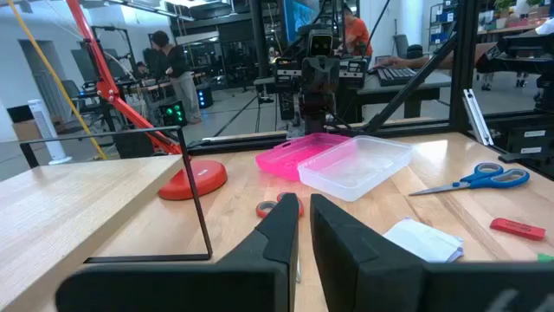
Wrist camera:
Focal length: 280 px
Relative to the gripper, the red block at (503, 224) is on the right.
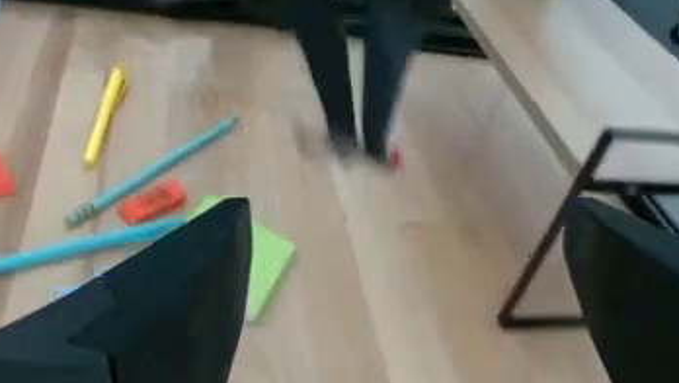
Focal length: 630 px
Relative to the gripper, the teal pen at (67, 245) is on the left.
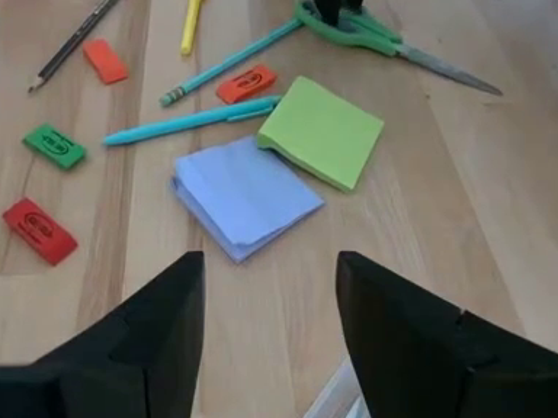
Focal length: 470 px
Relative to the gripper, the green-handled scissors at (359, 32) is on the right.
